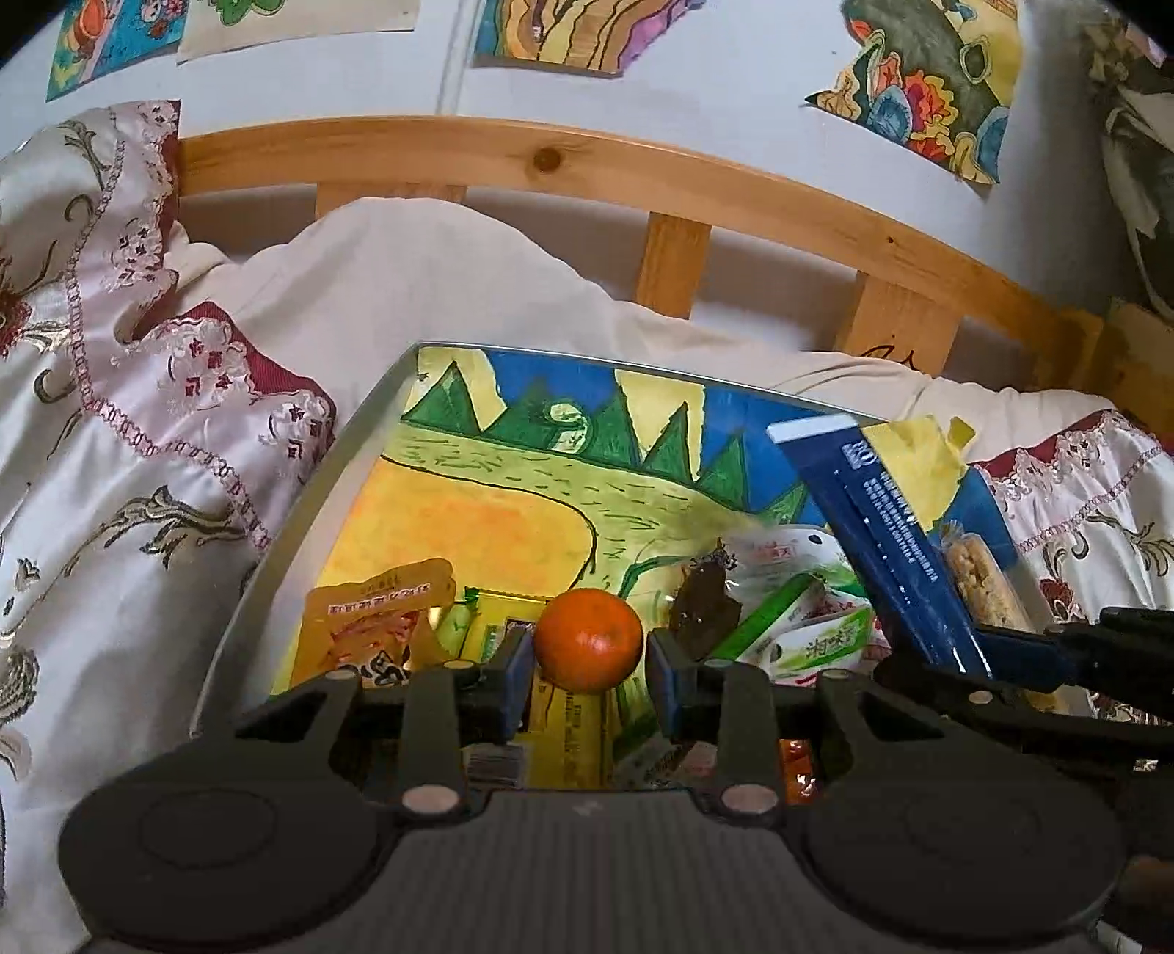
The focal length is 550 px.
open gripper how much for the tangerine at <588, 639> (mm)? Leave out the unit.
31
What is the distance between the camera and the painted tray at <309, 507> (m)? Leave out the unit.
0.203
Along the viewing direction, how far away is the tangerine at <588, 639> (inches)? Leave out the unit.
5.7
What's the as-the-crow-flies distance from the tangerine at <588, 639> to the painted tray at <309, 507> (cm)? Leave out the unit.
13.4
